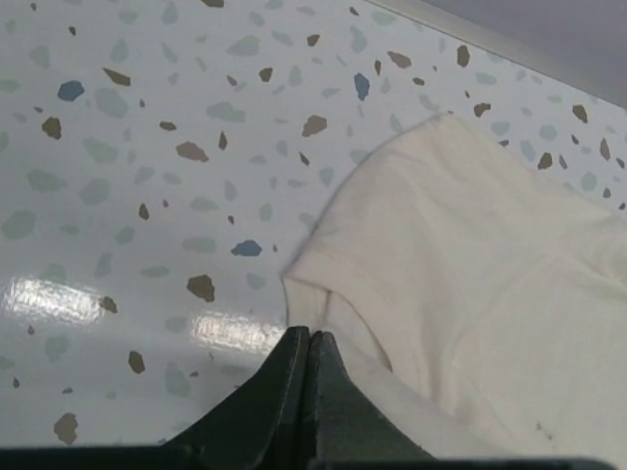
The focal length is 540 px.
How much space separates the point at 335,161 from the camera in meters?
0.392

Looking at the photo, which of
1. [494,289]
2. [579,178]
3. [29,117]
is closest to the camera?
[29,117]

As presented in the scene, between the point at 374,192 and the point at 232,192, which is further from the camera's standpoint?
the point at 374,192

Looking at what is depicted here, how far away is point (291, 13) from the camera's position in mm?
404

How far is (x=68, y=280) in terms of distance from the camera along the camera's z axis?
320 millimetres

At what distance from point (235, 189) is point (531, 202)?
0.809ft

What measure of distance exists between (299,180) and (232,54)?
0.322 ft

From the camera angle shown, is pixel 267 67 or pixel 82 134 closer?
pixel 82 134

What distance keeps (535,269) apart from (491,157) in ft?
0.320

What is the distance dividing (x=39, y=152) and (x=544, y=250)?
37.5 centimetres

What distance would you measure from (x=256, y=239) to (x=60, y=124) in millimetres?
138

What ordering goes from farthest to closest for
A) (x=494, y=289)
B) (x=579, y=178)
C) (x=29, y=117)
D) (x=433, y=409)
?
(x=579, y=178) > (x=494, y=289) > (x=433, y=409) > (x=29, y=117)

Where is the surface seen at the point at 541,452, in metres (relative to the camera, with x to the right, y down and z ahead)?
(0.175, 0.167, 0.401)

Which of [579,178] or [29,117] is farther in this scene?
[579,178]

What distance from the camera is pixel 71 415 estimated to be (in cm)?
30.6

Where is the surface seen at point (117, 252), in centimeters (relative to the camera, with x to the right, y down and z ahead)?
(-11.8, 1.1, 33.1)

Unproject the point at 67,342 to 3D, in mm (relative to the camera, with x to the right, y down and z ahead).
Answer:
(-140, 62, 313)

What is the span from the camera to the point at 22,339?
1.005 ft

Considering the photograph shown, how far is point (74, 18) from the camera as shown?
1.152 ft

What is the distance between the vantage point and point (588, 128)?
482 millimetres

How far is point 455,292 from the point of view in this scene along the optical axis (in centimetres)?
40.3

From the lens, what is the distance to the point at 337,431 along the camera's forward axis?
0.079 meters

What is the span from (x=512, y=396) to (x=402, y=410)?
3.94 inches
